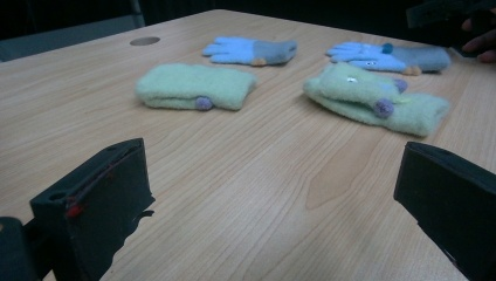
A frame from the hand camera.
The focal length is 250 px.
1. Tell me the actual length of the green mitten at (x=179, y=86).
It's about 11.1 centimeters long.
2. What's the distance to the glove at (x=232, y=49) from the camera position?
It's roughly 35.2 centimeters from the lens.
